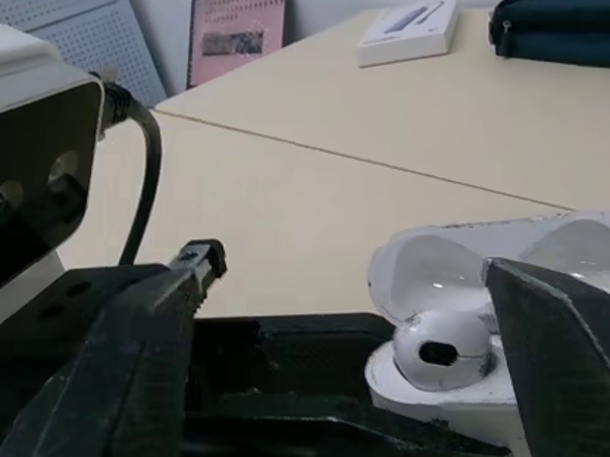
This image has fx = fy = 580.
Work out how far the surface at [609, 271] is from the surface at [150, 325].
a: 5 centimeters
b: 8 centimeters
b
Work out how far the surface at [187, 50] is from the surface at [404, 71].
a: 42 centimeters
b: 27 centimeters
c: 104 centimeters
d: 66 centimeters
d
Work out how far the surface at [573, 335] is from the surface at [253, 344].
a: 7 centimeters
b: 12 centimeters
a
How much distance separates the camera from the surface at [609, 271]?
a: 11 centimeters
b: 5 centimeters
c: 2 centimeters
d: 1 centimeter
a
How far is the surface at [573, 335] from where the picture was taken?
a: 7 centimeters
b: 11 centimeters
a
